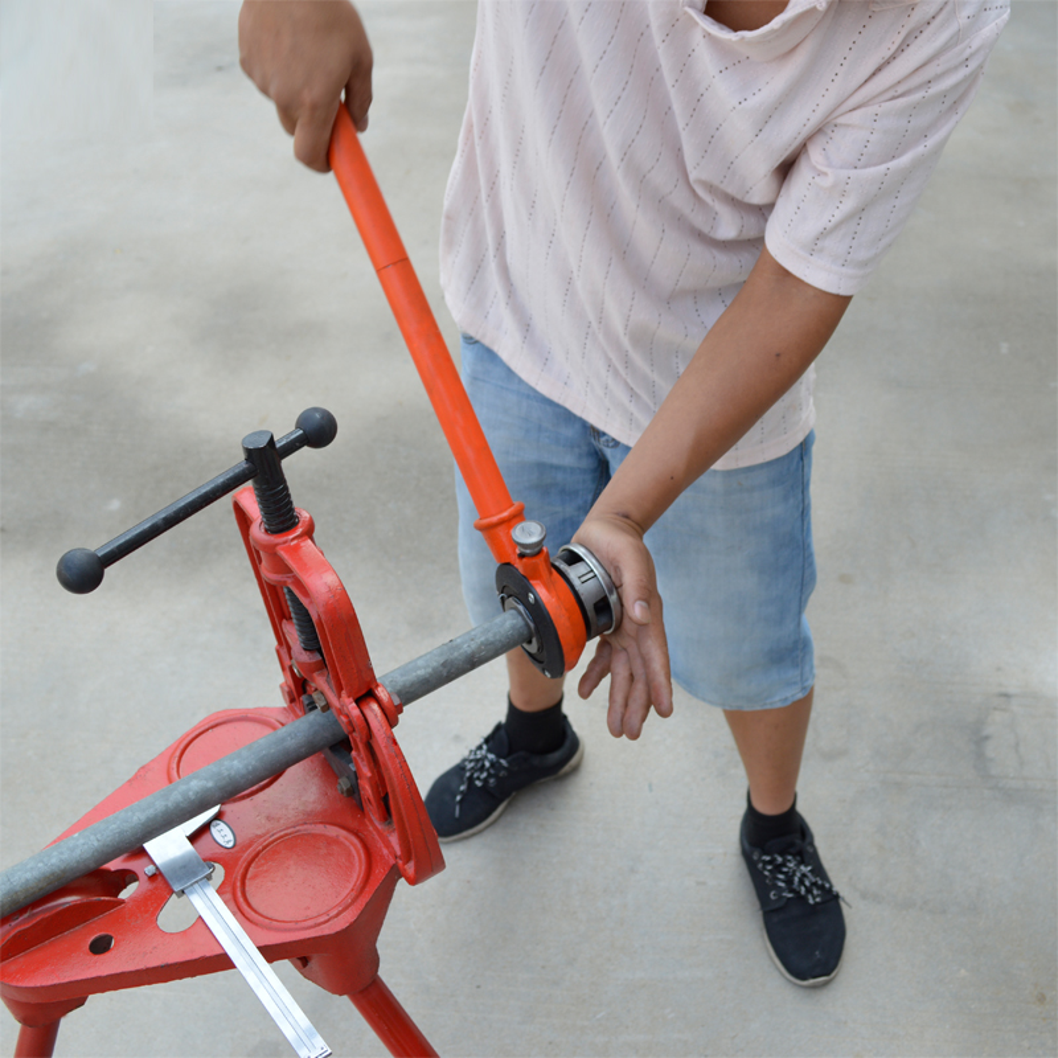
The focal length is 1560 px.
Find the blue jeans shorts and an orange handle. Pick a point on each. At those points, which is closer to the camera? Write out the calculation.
Blue jeans shorts: at (689, 544), depth ≈ 150.0 cm
Orange handle: at (448, 388), depth ≈ 131.8 cm
Comparison: 131.8 < 150.0
Closer to the camera: orange handle
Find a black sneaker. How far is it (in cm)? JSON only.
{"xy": [798, 907], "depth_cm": 177.7}
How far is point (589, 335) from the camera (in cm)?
141.9
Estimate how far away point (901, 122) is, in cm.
118.9
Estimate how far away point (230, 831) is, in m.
1.215
